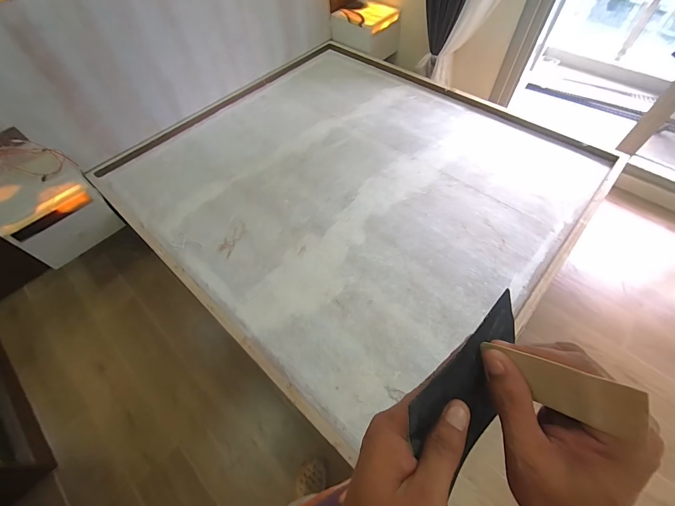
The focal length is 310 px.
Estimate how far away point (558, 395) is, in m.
0.186
